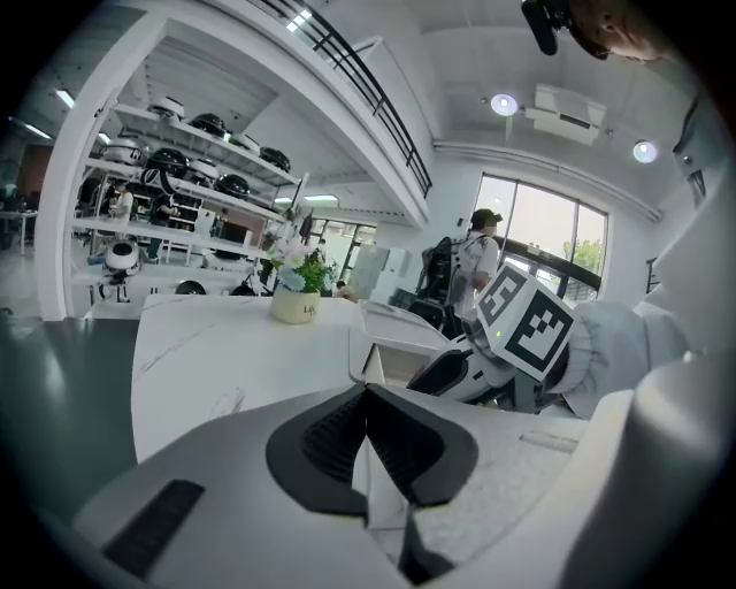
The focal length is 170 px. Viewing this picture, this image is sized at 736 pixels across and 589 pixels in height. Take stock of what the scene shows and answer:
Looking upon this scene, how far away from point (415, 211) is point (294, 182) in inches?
108.83

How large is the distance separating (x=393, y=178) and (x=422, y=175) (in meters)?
1.639

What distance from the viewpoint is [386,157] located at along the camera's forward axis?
7.195ft

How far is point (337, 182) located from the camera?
314.0cm

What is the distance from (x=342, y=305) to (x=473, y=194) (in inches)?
179.87

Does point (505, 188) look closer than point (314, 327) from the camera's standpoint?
No

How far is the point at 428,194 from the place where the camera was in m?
4.005

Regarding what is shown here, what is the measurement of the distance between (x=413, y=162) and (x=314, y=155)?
6.754 feet

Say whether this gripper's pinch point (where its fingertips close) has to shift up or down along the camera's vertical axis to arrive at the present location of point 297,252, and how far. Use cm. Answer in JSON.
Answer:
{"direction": "up", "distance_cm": 14.1}

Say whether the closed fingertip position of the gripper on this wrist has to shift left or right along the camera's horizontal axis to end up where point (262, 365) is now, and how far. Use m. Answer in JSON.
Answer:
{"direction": "left", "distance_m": 0.161}

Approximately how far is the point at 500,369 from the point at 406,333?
0.735 feet

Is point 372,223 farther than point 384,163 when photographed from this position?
Yes

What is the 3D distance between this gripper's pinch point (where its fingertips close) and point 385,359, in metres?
0.182

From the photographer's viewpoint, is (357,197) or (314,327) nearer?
(314,327)

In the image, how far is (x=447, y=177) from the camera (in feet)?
12.287

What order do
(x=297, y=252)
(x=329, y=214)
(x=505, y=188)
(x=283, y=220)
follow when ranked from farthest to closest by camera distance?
(x=329, y=214) > (x=505, y=188) > (x=283, y=220) > (x=297, y=252)

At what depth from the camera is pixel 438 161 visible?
3.832 meters

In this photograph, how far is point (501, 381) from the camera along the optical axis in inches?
4.42

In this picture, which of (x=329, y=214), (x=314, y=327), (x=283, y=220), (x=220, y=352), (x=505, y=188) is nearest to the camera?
(x=220, y=352)

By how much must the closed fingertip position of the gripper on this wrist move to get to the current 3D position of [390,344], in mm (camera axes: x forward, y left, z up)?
(144, -27, -21)

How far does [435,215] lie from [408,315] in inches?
169.95

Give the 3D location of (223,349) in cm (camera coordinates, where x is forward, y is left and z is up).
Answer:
(21.8, 22.1, -8.3)

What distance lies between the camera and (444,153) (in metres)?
3.645

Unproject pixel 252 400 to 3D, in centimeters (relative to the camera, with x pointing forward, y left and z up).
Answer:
(16.0, 13.1, -12.2)

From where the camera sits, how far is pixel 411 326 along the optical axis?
1.270ft

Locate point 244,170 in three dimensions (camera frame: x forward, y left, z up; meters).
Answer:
(1.444, 1.353, 1.379)

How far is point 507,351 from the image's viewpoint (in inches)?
4.02
